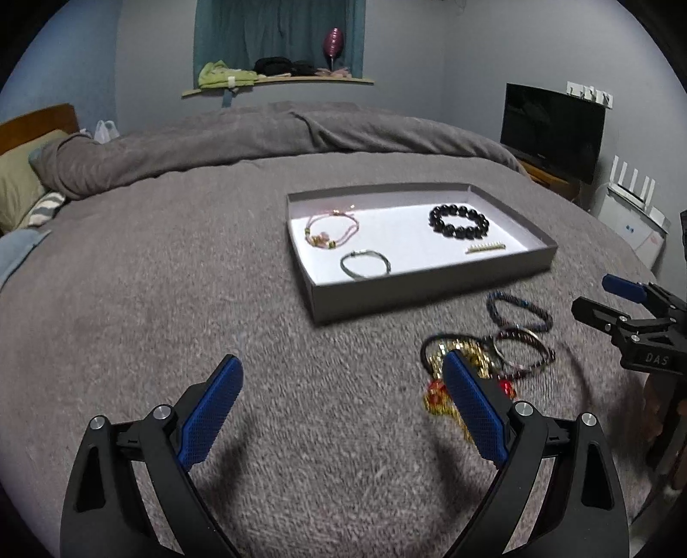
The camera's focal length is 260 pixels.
the gold comb clip @ (485, 248)/the grey blanket @ (172, 301) farther from lens:
the gold comb clip
true distance point (450, 318) to the grey blanket @ (172, 301):
244 mm
point (450, 318) vs point (305, 456) nearer:
point (305, 456)
point (212, 376) or the grey shallow tray @ (326, 303) nearer camera:
point (212, 376)
closest between point (328, 156) and point (411, 399):
point (411, 399)
point (463, 80) depth value:
1598 mm
measured distance point (463, 80) to the gold comb clip @ (485, 248):
2331 mm
